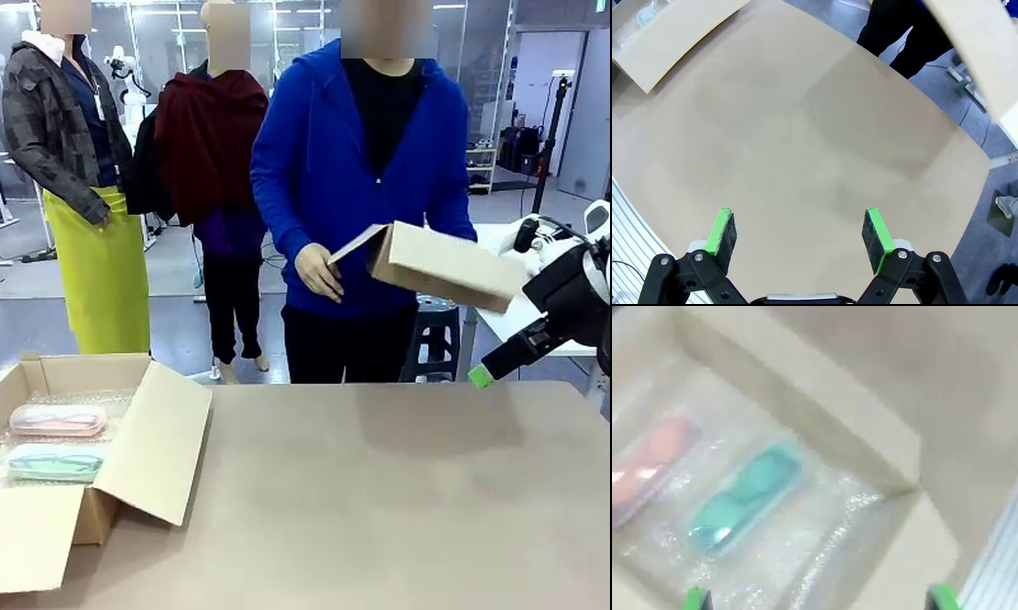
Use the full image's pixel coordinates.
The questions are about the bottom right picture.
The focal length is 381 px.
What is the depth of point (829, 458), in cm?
49.3
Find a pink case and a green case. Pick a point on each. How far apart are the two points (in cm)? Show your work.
Pink case: pixel (641, 469), depth ≈ 42.7 cm
Green case: pixel (747, 498), depth ≈ 45.3 cm
Difference across the image ≈ 12.9 cm
Depth difference = 45.3 − 42.7 = 2.6 cm
Total distance = √(difference across the image² + depth difference²) = √(12.9² + 2.6²) = 13.2 cm
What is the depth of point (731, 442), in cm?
46.4
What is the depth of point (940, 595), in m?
0.13
